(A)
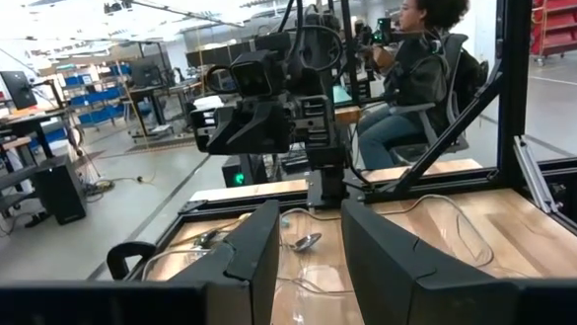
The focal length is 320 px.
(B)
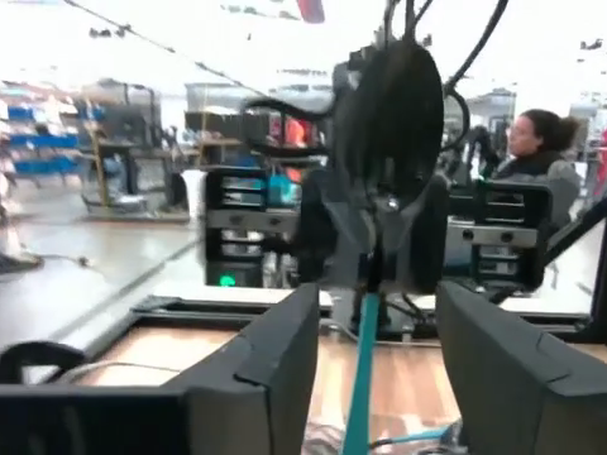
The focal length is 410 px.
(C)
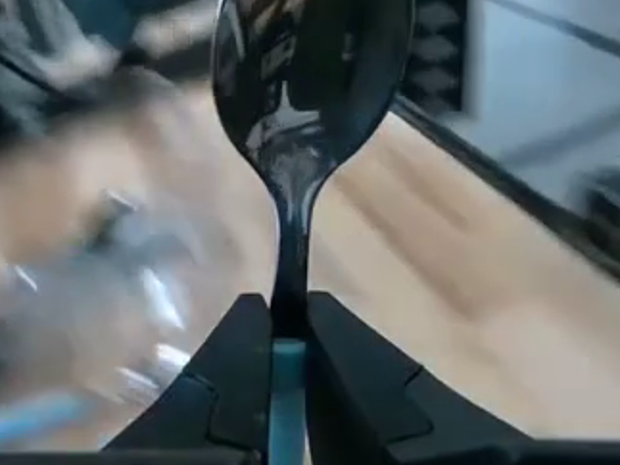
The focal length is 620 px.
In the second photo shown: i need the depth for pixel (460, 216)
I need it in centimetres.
21
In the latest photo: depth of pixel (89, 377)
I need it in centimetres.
38
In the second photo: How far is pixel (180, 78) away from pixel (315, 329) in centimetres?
565
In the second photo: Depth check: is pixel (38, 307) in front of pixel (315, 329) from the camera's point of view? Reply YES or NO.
NO
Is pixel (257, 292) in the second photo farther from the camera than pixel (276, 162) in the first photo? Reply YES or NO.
NO
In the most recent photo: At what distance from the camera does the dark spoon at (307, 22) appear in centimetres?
10
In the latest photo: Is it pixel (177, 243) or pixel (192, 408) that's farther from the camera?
pixel (177, 243)
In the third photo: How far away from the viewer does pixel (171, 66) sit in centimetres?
68
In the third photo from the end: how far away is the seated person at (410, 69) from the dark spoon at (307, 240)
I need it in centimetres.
140
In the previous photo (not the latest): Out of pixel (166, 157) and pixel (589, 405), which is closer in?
pixel (589, 405)
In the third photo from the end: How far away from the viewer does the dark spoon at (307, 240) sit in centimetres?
60
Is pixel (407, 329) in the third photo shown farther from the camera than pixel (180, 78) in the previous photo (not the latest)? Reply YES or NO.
NO
